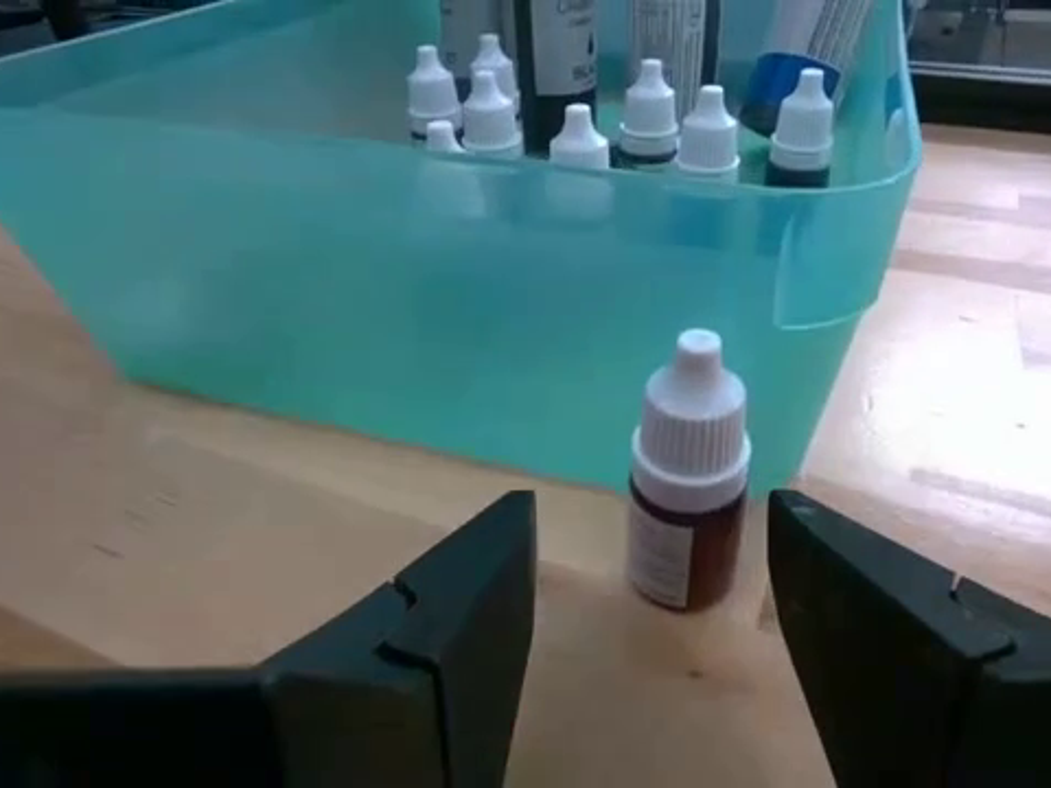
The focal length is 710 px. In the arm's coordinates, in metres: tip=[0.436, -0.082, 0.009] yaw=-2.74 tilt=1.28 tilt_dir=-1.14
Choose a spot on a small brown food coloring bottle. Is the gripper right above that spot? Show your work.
Small brown food coloring bottle: at (688, 487)
Spot straight below the gripper: (661, 516)
Gap right in the image ≈ 0.004 m
Gap up in the image ≈ -0.003 m
Image right, in the arm's axes = (cos(yaw), sin(yaw)) = (cos(-2.74), sin(-2.74)) = (-0.920, -0.391)
Image up, in the arm's axes = (-sin(yaw), cos(yaw)) = (0.391, -0.920)
Move = gap right × image right + gap up × image up = 0.004 × (-0.920, -0.391) + (-0.003) × (0.391, -0.920) = (-0.005, 0.001) m
Goal = tip + move = (0.436, -0.082) + (-0.005, 0.001) = (0.431, -0.081) m
Length of the move = √((-0.005)² + 0.001²) = 0.005 m
Lined up (within 0.02 m)? 0.005 < 0.02, so yes
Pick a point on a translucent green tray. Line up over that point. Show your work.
Translucent green tray: at (320, 263)
Spot straight below the gripper: (661, 516)
Gap right in the image ≈ -0.060 m
Gap up in the image ≈ 0.044 m
Image right, in the arm's axes = (cos(yaw), sin(yaw)) = (cos(-2.74), sin(-2.74)) = (-0.920, -0.391)
Image up, in the arm's axes = (-sin(yaw), cos(yaw)) = (0.391, -0.920)
Move = gap right × image right + gap up × image up = -0.060 × (-0.920, -0.391) + 0.044 × (0.391, -0.920) = (0.072, -0.017) m
Goal = tip + move = (0.436, -0.082) + (0.072, -0.017) = (0.508, -0.099) m
Length of the move = √(0.072² + (-0.017)²) = 0.074 m
Lined up before moving (within 0.02 m)? 0.074 ≥ 0.02, so no
